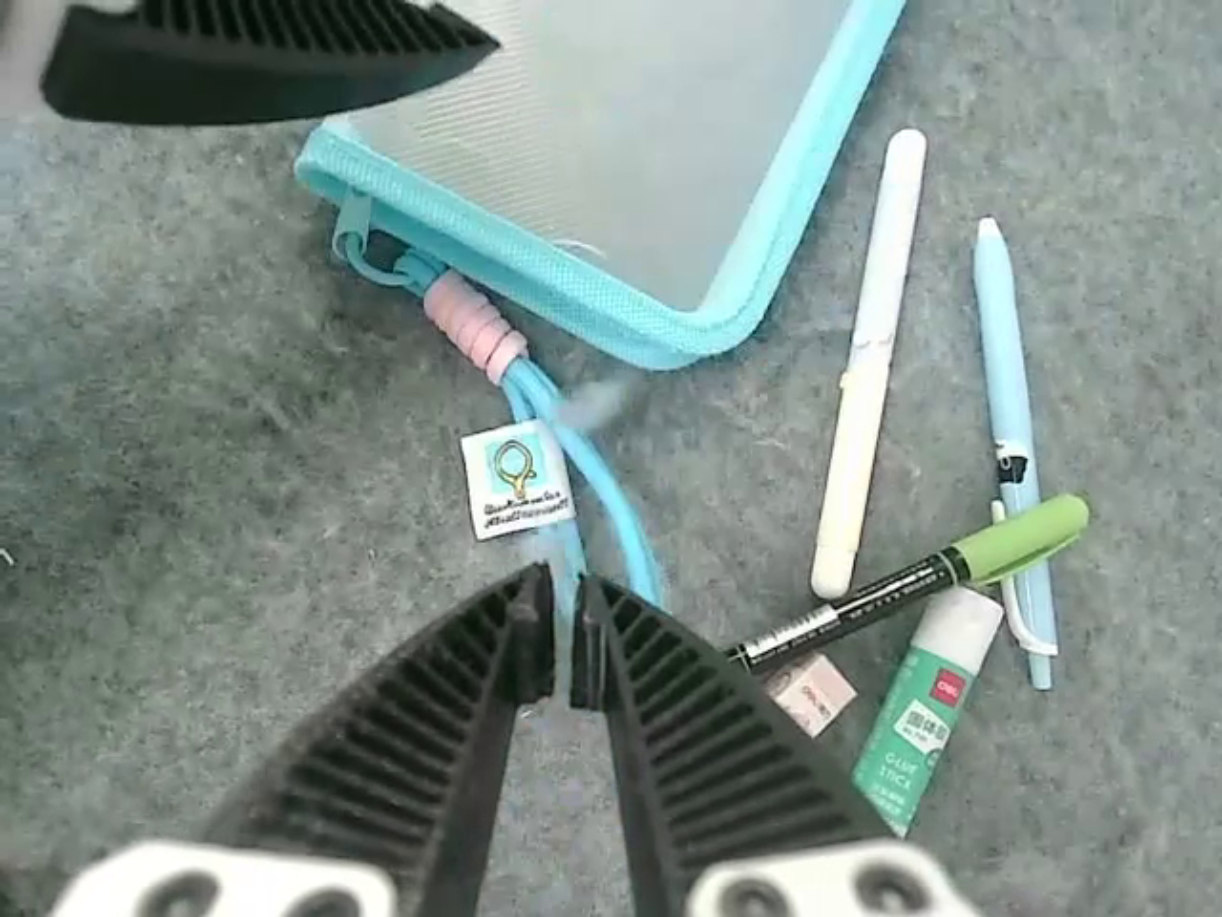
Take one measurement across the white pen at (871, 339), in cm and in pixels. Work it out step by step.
Real size ~ 14.5 cm
Edge pixels: (828, 596), (907, 130)
Size in pixels = sqrt((907 - 828)**2 + (596 - 130)**2) = 473 px
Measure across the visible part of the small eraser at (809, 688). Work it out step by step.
Real size ~ 1.8 cm
Edge pixels: (789, 668), (836, 715)
Size in pixels = sqrt((836 - 789)**2 + (715 - 668)**2) = 66 px
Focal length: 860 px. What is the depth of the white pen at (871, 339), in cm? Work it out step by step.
Distance = focal length * real size / size in pixels = 860 * 14.5 / 473 = 26.4 cm
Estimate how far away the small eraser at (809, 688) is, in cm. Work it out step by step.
Distance = focal length * real size / size in pixels = 860 * 1.8 / 66 = 23.5 cm
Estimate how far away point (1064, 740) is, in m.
0.268
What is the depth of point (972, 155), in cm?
27.4
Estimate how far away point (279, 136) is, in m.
0.239
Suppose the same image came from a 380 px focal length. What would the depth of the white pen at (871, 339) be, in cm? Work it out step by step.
Distance = focal length * real size / size in pixels = 380 * 14.5 / 473 = 11.6 cm
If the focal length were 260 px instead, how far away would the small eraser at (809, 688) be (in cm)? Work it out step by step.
Distance = focal length * real size / size in pixels = 260 * 1.8 / 66 = 7.1 cm
